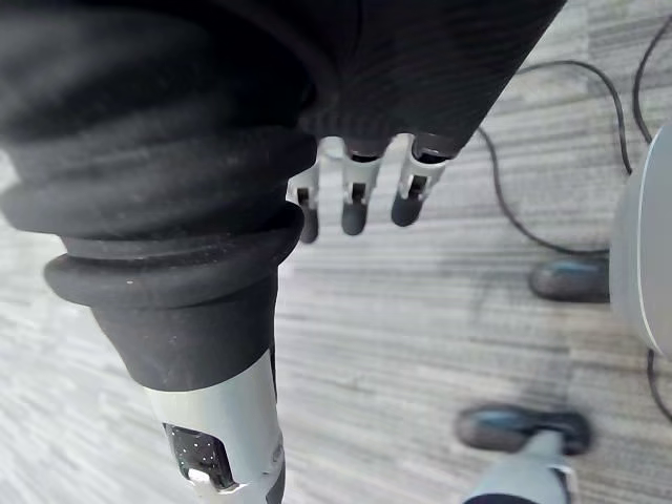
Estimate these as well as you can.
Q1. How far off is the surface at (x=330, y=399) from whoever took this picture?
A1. 72.8 centimeters.

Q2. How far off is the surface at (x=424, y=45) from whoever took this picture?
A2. 6.1 centimeters.

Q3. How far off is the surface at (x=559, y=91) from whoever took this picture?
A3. 52.2 centimeters.

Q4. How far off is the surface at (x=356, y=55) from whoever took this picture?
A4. 6.3 centimeters.

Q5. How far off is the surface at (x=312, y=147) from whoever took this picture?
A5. 6.5 centimeters.

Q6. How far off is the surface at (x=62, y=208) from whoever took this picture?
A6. 5.2 centimeters.

